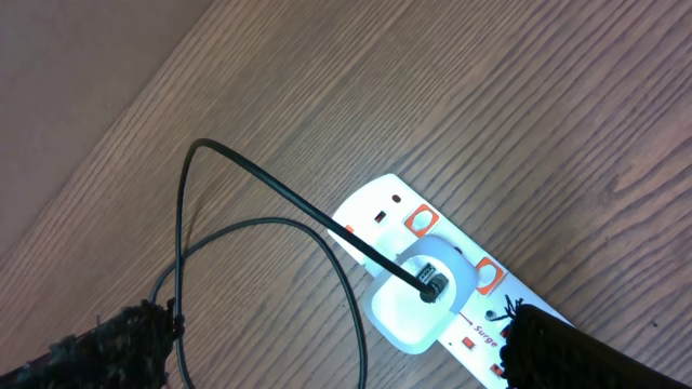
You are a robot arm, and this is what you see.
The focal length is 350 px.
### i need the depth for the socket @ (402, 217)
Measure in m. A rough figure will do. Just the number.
0.25

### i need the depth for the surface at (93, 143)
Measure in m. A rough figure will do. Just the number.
0.37

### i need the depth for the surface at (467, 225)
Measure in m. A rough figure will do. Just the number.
0.26

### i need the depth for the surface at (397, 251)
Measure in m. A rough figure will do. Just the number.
0.24

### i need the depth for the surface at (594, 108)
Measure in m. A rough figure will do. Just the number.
0.24

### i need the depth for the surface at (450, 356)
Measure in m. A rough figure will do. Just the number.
0.25

